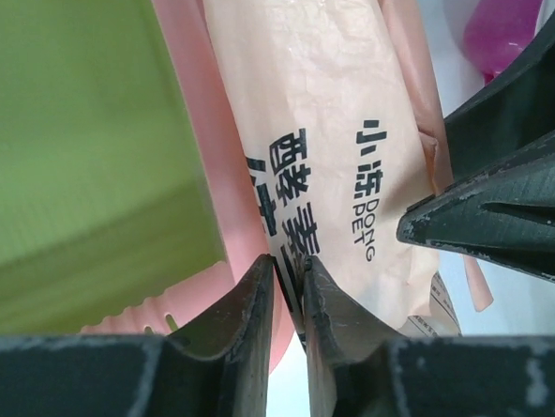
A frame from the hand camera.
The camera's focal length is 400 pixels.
what is distance of the spot at 540,286 to the camera
Answer in a sentence.
The spot at 540,286 sits about 386 mm away.
Which of the spot at 282,203 and the spot at 445,97 is the camera farther from? Tell me briefly.
The spot at 445,97, by depth.
What's the distance from my viewpoint to the spot at 476,377? Answer in a sentence.
The spot at 476,377 sits about 31 mm away.
what is distance between the spot at 324,289 and the spot at 540,286
Tell me briefly.
Close to 378 mm.
